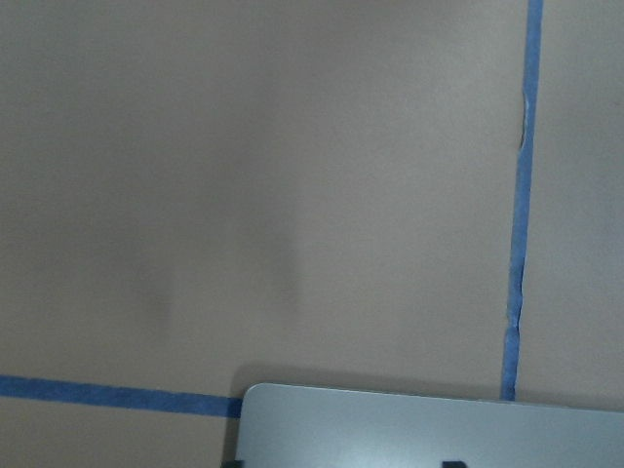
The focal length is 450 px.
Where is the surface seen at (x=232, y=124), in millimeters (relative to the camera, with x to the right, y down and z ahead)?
(-42, -59, 239)

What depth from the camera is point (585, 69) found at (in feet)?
0.925

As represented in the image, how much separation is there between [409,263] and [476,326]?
0.053 metres

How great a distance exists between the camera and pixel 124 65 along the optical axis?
0.231m

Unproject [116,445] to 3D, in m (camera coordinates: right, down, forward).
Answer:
(-0.094, 0.100, 0.217)

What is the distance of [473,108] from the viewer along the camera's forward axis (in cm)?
26.5

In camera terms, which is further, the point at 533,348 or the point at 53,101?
the point at 533,348

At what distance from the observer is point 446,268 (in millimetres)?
255

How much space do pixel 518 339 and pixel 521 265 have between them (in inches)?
1.67

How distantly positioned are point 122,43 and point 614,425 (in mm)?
341

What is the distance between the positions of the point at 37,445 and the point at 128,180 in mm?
132

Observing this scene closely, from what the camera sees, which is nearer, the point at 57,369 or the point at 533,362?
the point at 57,369

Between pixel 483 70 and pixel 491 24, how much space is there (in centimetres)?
3.0

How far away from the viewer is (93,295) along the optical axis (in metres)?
0.220

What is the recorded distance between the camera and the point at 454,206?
0.849 feet

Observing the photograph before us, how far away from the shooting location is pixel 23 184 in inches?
8.58

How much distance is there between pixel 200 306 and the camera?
0.229 meters

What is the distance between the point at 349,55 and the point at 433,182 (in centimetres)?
8.6

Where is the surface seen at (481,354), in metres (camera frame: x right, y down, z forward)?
(0.095, 0.066, 0.254)

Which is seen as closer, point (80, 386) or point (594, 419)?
point (80, 386)

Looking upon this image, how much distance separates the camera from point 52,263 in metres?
0.218
